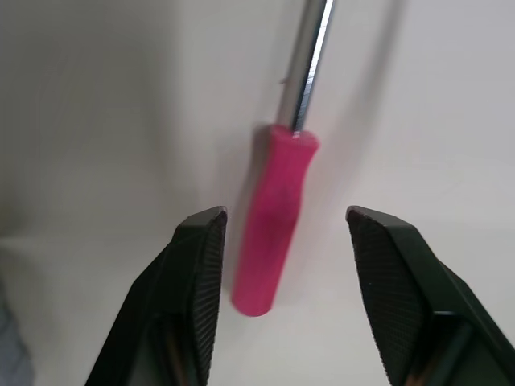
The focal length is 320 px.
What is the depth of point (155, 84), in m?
0.111
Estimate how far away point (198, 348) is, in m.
0.066
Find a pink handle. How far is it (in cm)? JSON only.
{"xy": [272, 217], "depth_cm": 12.2}
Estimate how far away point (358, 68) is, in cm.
11.2
